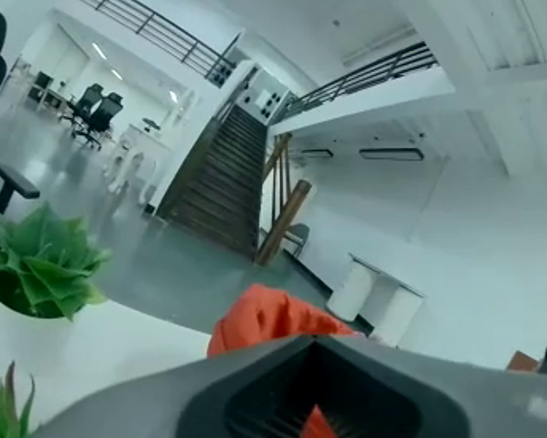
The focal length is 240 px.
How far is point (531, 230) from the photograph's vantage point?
1466 millimetres

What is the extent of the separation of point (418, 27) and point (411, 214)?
2091mm

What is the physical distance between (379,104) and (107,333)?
2.800 metres

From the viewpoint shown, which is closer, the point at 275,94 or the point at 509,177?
the point at 509,177

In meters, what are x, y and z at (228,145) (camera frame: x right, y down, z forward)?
(-0.804, -1.266, 4.100)

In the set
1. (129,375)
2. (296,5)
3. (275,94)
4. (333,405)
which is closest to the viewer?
(333,405)

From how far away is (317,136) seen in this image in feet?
13.635

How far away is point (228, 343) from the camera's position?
0.490 feet

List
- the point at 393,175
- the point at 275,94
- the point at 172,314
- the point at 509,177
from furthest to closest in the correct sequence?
1. the point at 275,94
2. the point at 393,175
3. the point at 509,177
4. the point at 172,314

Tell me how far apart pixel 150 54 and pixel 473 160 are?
5931 mm

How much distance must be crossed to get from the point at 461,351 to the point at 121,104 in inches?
226.63

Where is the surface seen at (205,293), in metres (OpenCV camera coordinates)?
(-0.508, 0.552, 1.743)

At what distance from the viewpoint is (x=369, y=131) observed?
10.279 ft

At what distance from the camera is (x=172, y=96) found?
14.967 feet

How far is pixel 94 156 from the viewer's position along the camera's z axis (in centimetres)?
322.4

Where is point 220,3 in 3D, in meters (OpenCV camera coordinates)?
(-1.395, -4.917, 4.464)

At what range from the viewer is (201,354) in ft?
1.184

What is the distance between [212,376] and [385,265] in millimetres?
2994

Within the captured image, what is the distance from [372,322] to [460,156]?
229.8 cm

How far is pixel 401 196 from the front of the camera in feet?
9.494

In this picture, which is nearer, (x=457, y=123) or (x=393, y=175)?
(x=457, y=123)

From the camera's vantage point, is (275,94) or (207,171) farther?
(275,94)

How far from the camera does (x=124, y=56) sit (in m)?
3.995
